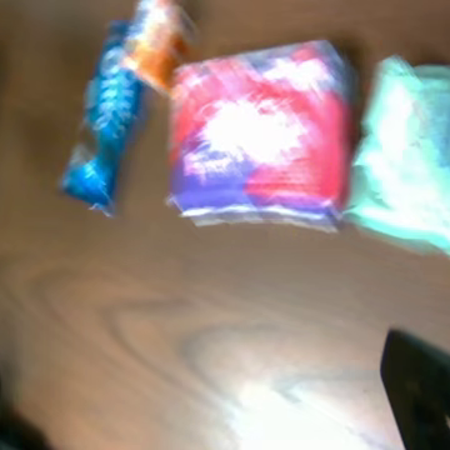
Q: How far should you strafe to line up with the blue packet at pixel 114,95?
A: Left by 6.7 cm
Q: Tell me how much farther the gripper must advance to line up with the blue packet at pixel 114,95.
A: Approximately 35.2 cm
